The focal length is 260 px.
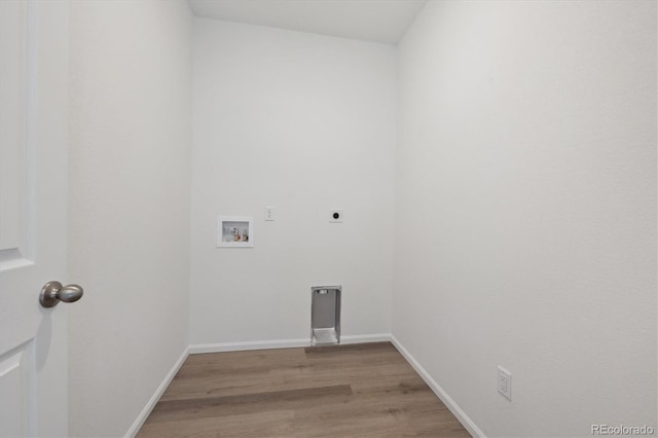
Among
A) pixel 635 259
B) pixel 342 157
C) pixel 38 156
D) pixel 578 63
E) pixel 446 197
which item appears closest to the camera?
pixel 38 156

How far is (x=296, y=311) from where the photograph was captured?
7.54ft

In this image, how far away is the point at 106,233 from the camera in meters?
1.12

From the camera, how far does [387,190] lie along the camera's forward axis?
242 centimetres

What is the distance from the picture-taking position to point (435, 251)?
70.8 inches

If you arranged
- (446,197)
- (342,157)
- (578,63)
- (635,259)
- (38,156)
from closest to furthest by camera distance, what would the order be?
(38,156) < (635,259) < (578,63) < (446,197) < (342,157)

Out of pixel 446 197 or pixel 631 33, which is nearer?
pixel 631 33

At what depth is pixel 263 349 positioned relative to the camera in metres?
2.25

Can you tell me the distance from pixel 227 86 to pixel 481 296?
2331 mm

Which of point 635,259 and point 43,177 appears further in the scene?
point 635,259

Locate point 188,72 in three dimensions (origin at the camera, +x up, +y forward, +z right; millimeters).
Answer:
(1122, 2020, -1075)

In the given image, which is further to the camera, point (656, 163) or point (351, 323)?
point (351, 323)

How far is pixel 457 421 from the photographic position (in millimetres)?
1504

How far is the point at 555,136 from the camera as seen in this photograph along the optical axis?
39.6 inches

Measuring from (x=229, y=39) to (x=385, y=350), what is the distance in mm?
2902

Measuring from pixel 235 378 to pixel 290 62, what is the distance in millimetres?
2499

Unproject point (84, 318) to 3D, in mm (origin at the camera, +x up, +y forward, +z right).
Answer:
(-375, 998, -924)

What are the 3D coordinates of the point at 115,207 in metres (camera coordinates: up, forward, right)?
(0.05, 1.18, -0.95)

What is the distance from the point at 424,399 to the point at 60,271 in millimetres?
1924

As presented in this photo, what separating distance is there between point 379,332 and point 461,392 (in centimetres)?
97

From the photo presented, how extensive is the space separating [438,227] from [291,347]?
5.18 ft

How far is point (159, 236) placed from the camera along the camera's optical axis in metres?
1.60

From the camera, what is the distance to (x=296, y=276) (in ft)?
7.54
